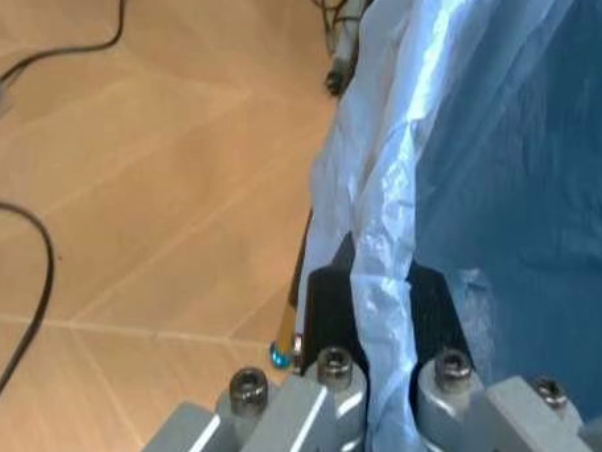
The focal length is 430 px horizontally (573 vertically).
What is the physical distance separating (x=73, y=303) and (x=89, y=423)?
12.8 centimetres

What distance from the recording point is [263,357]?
0.594 metres

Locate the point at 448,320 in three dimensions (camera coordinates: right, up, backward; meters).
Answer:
(0.037, -0.018, -0.104)

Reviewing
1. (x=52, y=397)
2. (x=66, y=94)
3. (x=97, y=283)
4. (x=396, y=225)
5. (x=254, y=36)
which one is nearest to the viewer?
(x=396, y=225)

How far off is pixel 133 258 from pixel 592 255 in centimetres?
57.0

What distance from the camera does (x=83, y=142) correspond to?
27.92 inches

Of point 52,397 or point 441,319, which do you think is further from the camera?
point 52,397

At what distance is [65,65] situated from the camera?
2.570 ft

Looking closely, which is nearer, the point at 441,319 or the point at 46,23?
the point at 441,319

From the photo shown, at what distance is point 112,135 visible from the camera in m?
0.725

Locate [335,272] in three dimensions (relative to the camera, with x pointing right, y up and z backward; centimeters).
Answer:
(1.0, -0.9, -11.2)

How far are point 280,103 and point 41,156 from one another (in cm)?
39.6

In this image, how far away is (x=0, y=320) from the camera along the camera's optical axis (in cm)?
55.2

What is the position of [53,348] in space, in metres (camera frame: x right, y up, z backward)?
(-0.304, -0.114, -0.546)

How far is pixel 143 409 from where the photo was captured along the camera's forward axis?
0.527 meters

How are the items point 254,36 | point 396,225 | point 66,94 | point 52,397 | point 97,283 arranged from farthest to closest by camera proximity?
point 254,36 > point 66,94 > point 97,283 > point 52,397 > point 396,225

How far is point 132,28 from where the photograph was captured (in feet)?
2.820

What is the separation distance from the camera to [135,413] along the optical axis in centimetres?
52.3

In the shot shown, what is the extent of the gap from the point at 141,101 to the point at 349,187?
0.720 m

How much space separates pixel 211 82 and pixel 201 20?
14.6 centimetres

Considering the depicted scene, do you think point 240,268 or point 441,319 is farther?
point 240,268

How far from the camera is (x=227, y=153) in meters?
0.747

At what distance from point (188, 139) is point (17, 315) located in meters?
0.317
